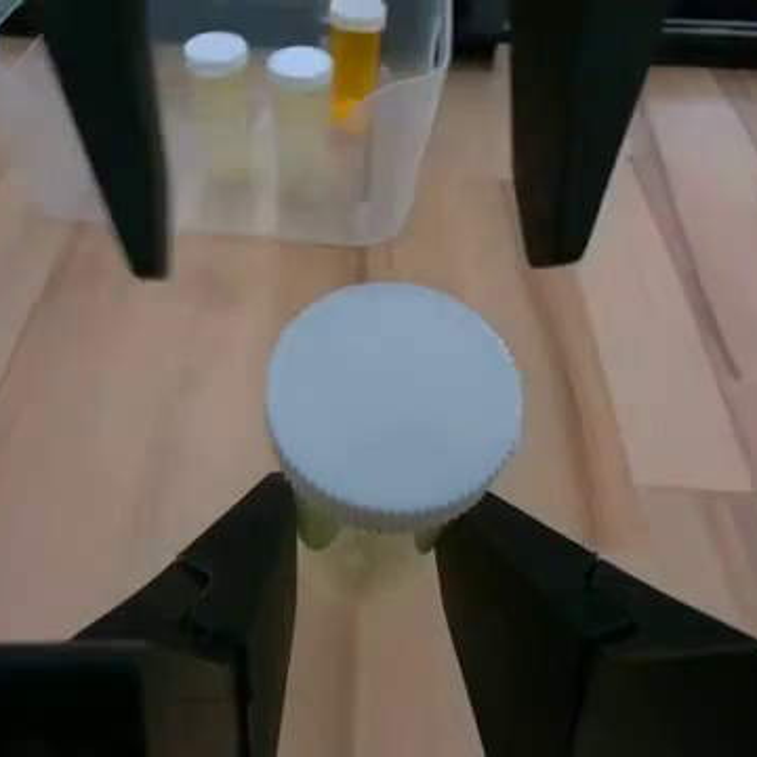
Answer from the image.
Q: For the bottle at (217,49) to end up at the white cap at (394,392), does it shift right or left?
A: right
Q: To reach the white cap at (394,392) in this image, which way should the bottle go vertically?
A: down
Q: If the fingers spread to 0.5 in, is the white cap at (394,392) narrow enough for them? Yes or no?
A: no
Q: To get to the bottle, which way along the depth axis does the white cap at (394,392) move, closer to the camera or farther from it?
A: farther
